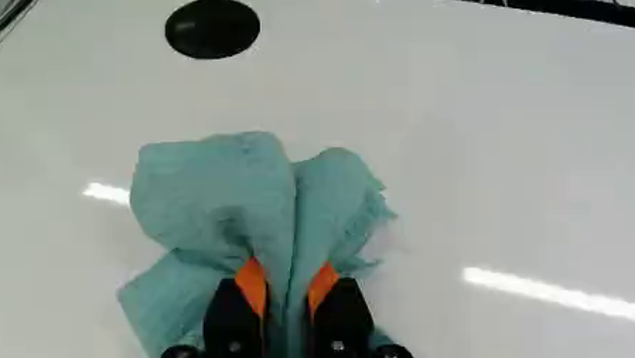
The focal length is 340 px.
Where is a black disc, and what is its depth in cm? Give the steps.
Position in the image: (210, 29)
Edges: (166, 29), (259, 29)
Apparent span = 259 - 166 = 93 px
Actual span ≈ 8.4 cm
Distance from the camera = focal length · actual span / apparent span = 340 · 8.4 / 93 = 30.7 cm
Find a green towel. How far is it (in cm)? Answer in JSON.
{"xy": [225, 200], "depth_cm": 14.9}
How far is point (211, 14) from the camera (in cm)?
31.1
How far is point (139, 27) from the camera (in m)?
0.304
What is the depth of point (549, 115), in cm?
26.8
